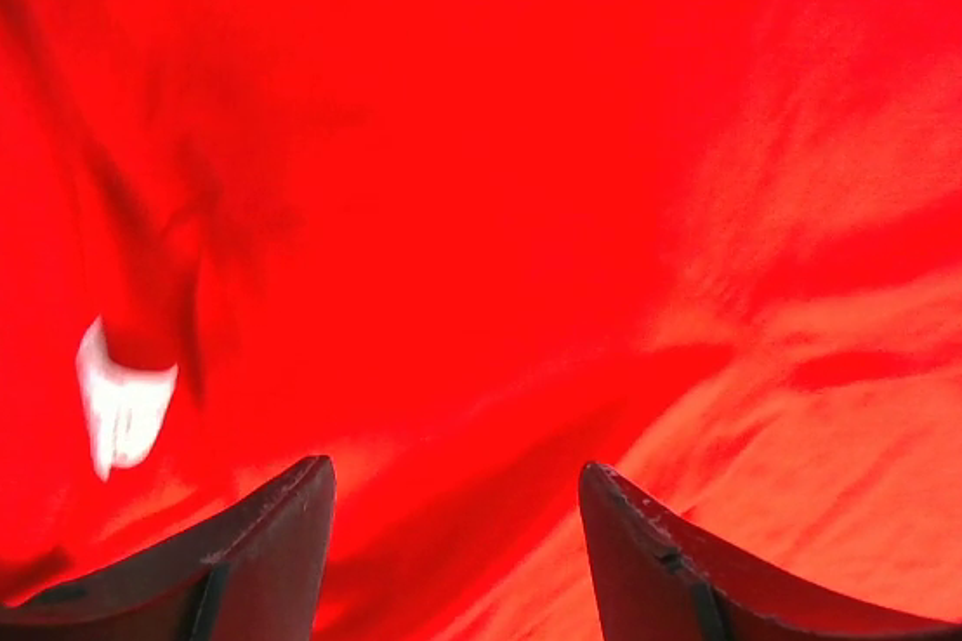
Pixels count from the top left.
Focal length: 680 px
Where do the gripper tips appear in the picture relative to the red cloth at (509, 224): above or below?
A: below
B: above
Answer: A
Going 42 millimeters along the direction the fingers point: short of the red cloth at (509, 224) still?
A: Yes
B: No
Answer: A
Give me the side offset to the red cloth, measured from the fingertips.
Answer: right: 13 millimeters
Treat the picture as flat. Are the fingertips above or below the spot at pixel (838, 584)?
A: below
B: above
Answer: B
